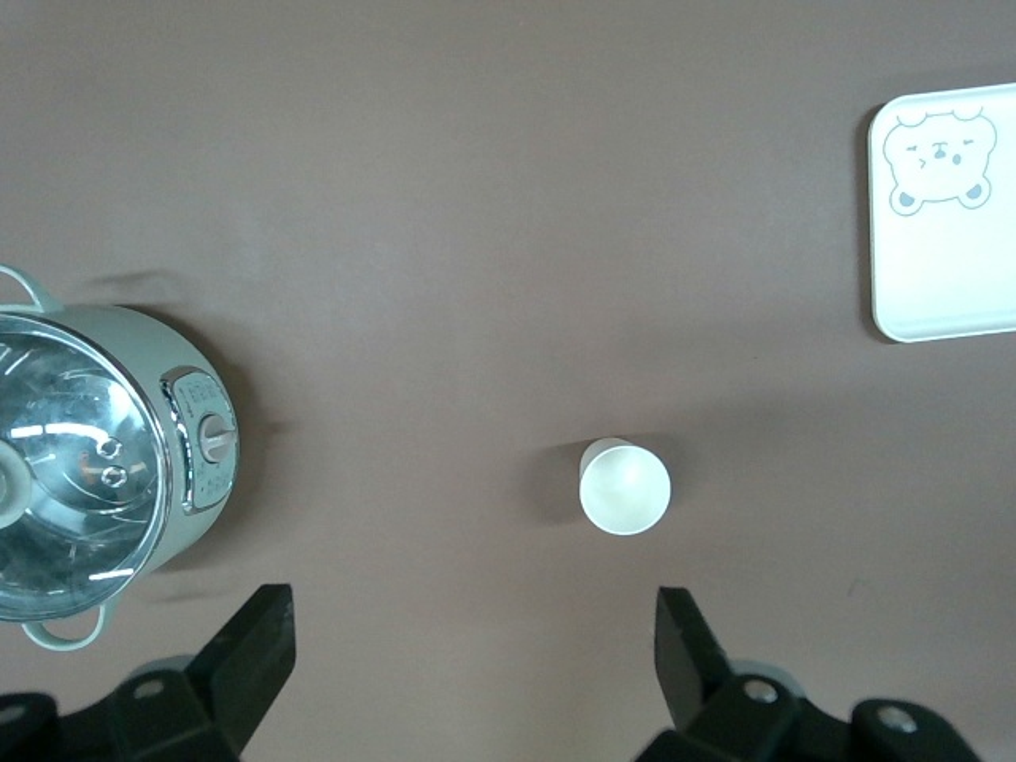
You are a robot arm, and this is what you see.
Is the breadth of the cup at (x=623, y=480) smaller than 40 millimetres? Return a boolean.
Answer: False
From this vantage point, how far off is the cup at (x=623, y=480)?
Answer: The cup at (x=623, y=480) sits about 511 millimetres away.
